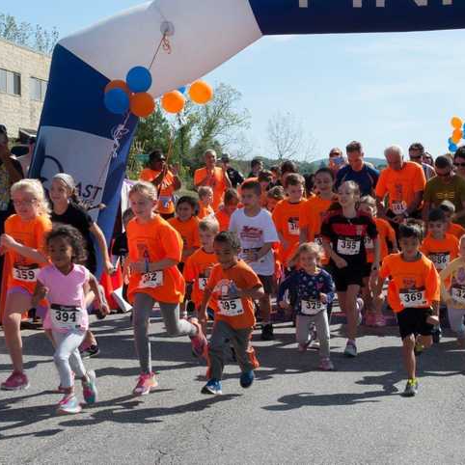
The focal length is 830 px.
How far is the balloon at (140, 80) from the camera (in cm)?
853.9
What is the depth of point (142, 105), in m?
8.73
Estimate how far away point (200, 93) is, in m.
10.73
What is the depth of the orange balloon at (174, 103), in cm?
1007.8
